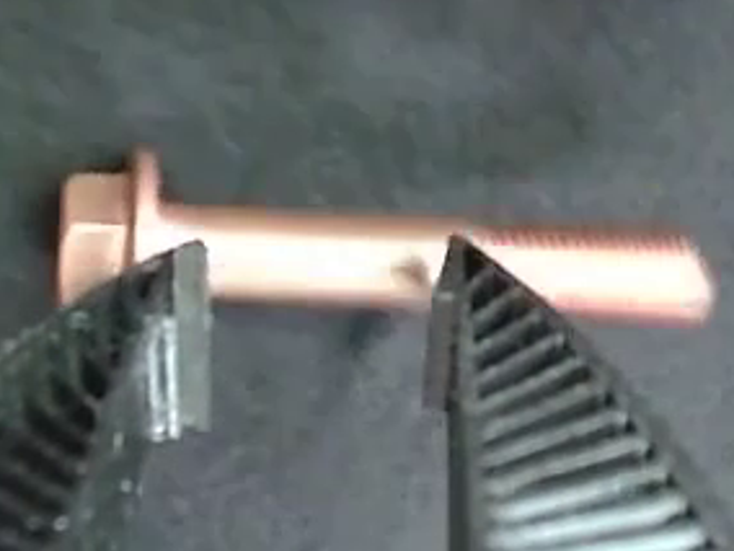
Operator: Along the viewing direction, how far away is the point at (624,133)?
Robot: The point at (624,133) sits 145 millimeters from the camera.
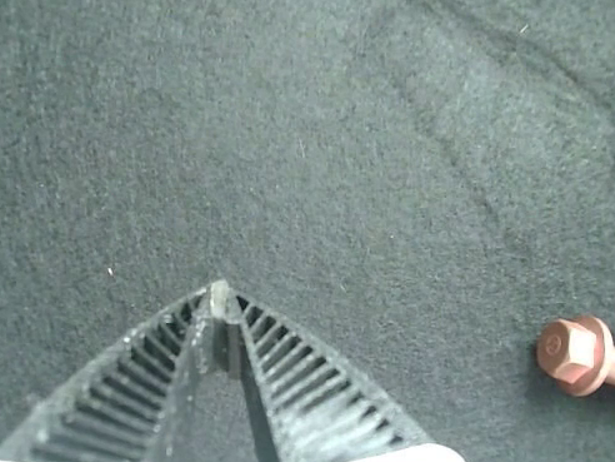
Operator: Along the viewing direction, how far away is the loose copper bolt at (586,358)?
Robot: The loose copper bolt at (586,358) sits 157 millimeters from the camera.
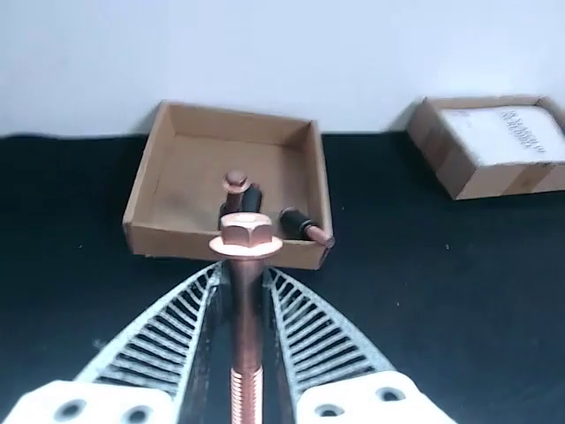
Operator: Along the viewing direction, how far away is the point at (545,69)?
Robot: The point at (545,69) sits 538 millimeters from the camera.
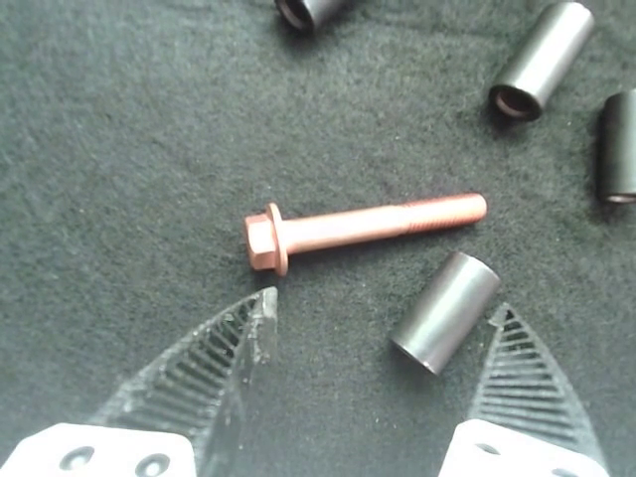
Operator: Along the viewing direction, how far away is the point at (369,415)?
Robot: The point at (369,415) sits 159 millimeters from the camera.
